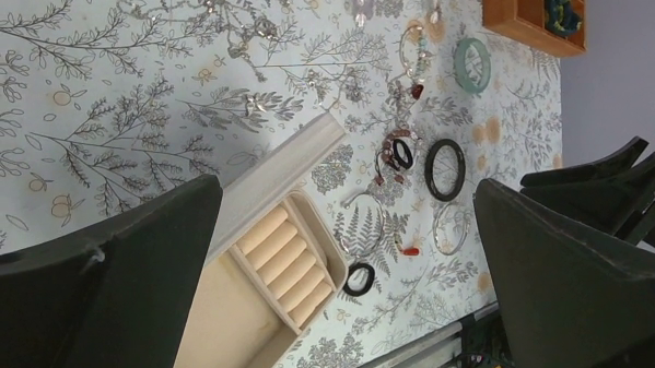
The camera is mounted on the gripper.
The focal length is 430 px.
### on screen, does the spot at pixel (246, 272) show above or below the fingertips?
below

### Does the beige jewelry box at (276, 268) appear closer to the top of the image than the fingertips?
no

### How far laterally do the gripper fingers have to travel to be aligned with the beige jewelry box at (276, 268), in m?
left: 0.056 m

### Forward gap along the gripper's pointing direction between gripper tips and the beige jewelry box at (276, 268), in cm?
~5.1 cm

